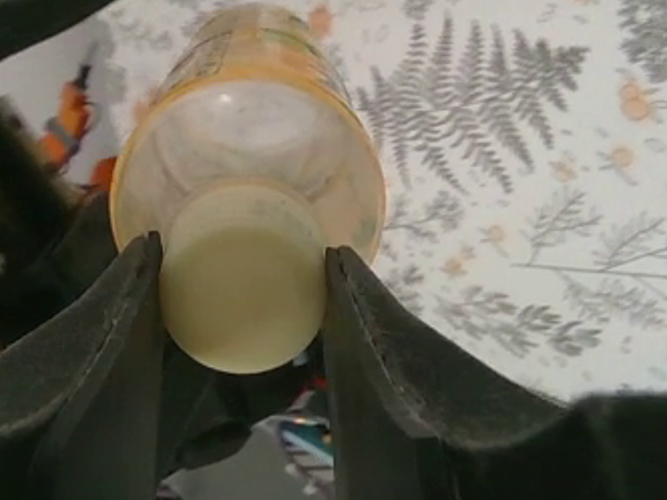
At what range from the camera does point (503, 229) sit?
0.440 metres

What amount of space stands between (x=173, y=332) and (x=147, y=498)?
0.030m

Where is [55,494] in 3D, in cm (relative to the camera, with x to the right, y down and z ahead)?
(-2.3, 2.1, 6.7)

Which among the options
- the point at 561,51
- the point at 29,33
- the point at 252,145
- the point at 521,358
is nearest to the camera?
the point at 252,145

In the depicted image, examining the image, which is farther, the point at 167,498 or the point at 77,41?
the point at 167,498

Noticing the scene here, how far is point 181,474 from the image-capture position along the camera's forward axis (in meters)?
0.892

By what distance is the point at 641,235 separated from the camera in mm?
380

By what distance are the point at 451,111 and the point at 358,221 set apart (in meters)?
0.276

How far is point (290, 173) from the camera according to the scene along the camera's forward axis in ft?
0.552

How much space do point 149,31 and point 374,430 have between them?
623mm

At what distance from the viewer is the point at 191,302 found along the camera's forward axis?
0.140 m

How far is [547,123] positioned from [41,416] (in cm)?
36.2

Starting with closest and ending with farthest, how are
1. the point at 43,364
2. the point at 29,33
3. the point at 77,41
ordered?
the point at 43,364
the point at 29,33
the point at 77,41

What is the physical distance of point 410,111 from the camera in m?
0.462

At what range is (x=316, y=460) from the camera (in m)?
0.666

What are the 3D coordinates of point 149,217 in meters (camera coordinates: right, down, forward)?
(-0.040, -0.007, 0.169)

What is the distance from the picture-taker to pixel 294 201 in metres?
0.143

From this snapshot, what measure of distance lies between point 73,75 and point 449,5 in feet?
1.675

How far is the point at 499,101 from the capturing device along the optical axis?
41.3 cm

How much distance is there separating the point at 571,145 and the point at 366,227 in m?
0.241

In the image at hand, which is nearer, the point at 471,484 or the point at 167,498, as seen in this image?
the point at 471,484

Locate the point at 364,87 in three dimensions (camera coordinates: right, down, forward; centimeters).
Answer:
(1.9, -10.0, 48.2)

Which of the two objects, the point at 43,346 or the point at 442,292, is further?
the point at 442,292
